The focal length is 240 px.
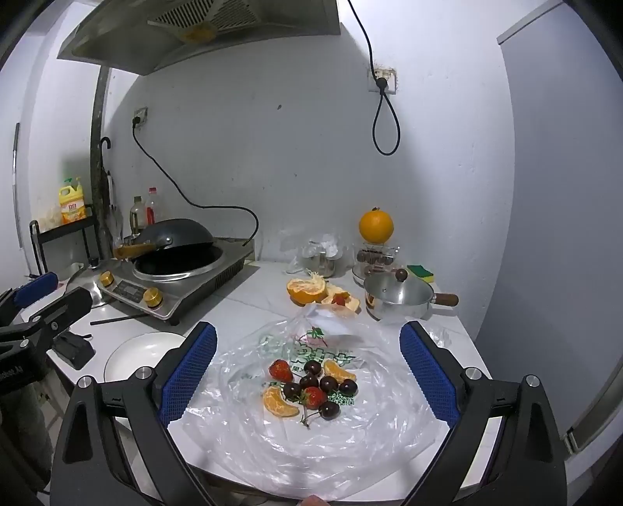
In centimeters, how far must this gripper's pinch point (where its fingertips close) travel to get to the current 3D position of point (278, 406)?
22.3

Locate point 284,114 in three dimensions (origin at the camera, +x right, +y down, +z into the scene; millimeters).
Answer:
(-78, -458, 685)

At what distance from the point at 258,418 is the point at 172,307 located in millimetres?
265

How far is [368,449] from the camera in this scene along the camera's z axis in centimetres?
22.2

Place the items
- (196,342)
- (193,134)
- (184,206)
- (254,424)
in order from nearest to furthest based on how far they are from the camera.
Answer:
(196,342) → (254,424) → (193,134) → (184,206)

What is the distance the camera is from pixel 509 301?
0.620 m

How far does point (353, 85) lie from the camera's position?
24.29 inches

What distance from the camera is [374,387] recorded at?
0.326 metres

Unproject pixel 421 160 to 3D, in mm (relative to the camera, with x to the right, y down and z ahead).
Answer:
(358, -296, 657)

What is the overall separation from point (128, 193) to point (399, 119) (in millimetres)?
1171

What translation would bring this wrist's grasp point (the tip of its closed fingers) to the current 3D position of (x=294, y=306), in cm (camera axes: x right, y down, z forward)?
(-3.4, 8.7, 43.8)

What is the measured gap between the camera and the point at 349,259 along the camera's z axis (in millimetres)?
785

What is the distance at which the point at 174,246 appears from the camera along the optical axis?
0.588 meters

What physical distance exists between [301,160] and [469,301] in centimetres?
80.7

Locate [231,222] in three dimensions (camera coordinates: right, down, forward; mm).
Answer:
(-277, -117, 830)

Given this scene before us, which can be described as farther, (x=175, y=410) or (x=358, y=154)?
(x=358, y=154)

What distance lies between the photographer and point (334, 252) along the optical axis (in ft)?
2.194

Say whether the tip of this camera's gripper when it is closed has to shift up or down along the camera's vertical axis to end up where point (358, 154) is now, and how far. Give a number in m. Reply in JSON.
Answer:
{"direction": "up", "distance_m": 0.347}

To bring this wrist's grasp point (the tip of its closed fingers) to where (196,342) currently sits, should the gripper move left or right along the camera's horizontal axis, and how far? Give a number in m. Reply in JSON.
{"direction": "left", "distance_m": 0.048}

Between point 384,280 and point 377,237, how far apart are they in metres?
0.121

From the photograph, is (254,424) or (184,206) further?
(184,206)

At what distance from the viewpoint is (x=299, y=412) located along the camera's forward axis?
0.285m

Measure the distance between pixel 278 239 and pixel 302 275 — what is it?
6.57 inches

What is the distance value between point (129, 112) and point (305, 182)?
0.952 m

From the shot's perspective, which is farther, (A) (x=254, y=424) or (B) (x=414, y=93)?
(B) (x=414, y=93)

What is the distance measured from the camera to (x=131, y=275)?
19.50 inches

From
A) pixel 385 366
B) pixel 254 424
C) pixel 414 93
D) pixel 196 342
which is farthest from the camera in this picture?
pixel 414 93
